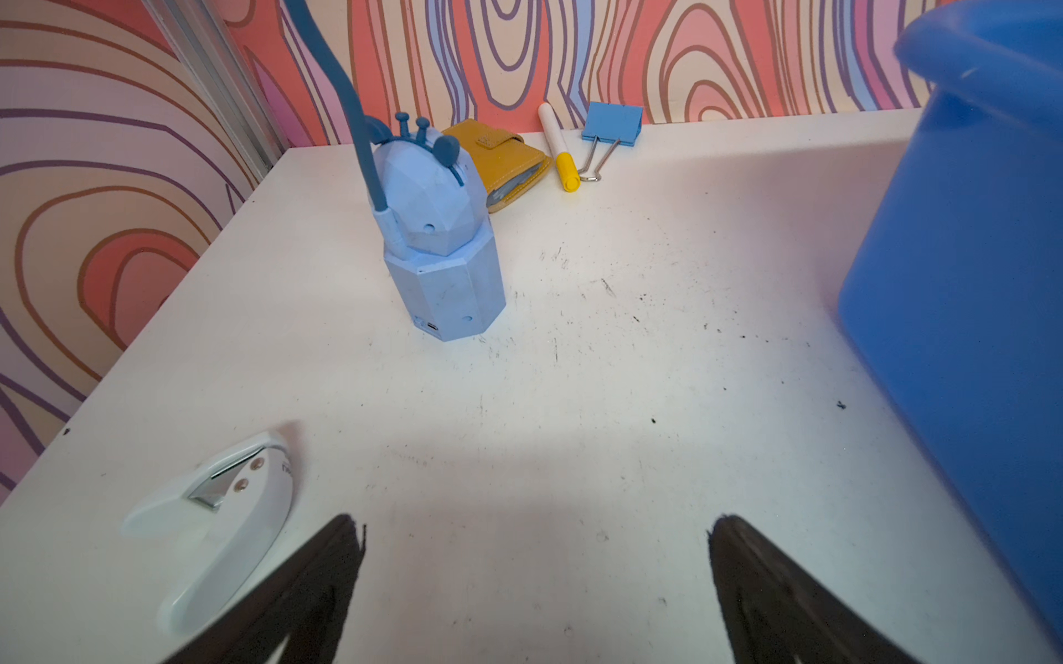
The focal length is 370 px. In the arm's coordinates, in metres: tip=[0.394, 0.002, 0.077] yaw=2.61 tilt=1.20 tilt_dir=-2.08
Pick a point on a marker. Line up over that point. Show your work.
Marker: pixel (566, 167)
Spot straight below the gripper: (545, 587)
Error right in the image ≈ 0.024 m
Error up in the image ≈ 0.268 m
Image right, in the arm's axes = (cos(yaw), sin(yaw)) = (cos(2.61), sin(2.61)) = (-0.862, 0.507)
Image up, in the arm's axes = (-sin(yaw), cos(yaw)) = (-0.507, -0.862)
Move = error right * image right + error up * image up = 0.024 * (-0.862, 0.507) + 0.268 * (-0.507, -0.862) = (-0.157, -0.219) m
Target = tip + move = (0.394, 0.002) + (-0.157, -0.219) = (0.237, -0.217) m
Distance to move = sqrt((-0.157)^2 + (-0.219)^2) = 0.269 m
Lined up to begin with (within 0.02 m)? 0.269 >= 0.02, so no
